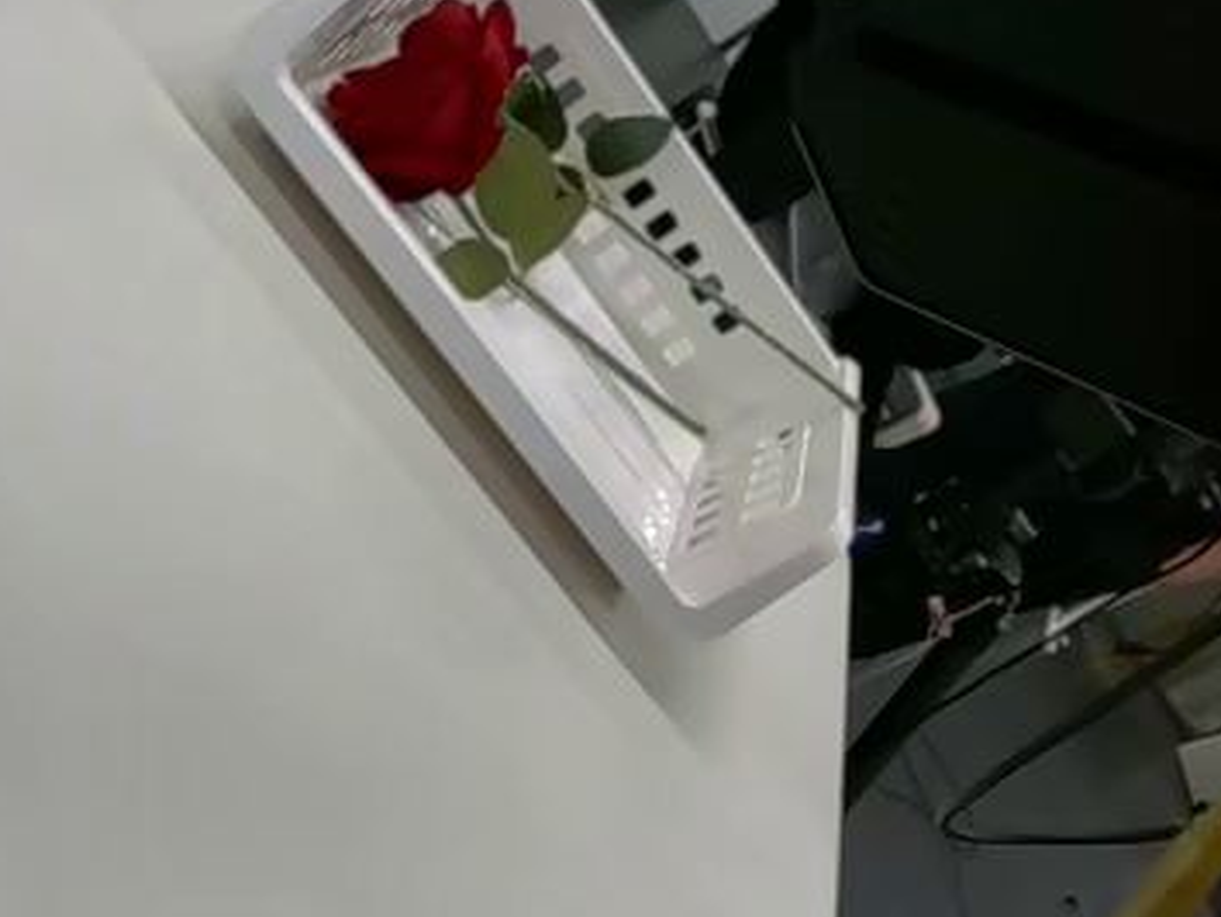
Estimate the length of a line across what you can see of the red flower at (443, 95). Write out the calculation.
Physical span ≈ 7.6 cm
Edges: (400, 40), (492, 156)
Span in pixels = √((492 − 400)² + (156 − 40)²) = 148 px
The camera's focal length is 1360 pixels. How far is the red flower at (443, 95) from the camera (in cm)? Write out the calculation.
Depth = focal length × physical span ÷ span in pixels = 1360 × 7.6 ÷ 148 = 69.8 cm
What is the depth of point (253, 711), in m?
0.44
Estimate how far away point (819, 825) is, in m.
0.78
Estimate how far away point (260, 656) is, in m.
0.46
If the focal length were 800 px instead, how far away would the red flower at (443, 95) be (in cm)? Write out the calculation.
Depth = focal length × physical span ÷ span in pixels = 800 × 7.6 ÷ 148 = 41.1 cm
